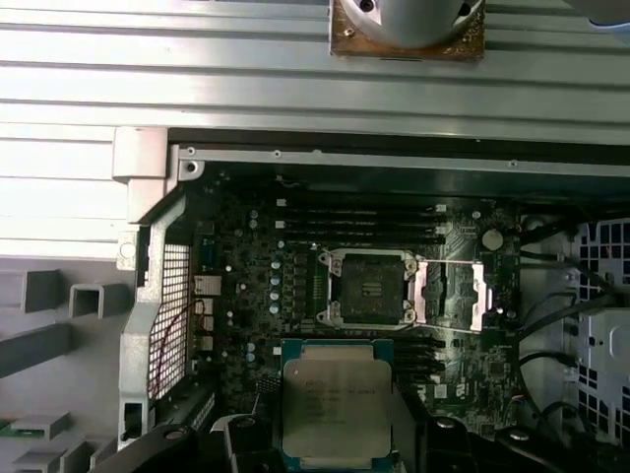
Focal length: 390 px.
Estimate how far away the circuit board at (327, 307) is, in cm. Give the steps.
Actual span ≈ 29.4 cm
Edge pixels: (201, 299), (516, 320)
Apparent span = √((516 − 201)² + (320 − 299)²) = 316 px
Distance from the camera = focal length × actual span ÷ apparent span = 390 × 29.4 ÷ 316 = 36.3 cm
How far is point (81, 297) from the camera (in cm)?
35.1
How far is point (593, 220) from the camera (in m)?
0.362
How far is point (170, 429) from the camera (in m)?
0.104
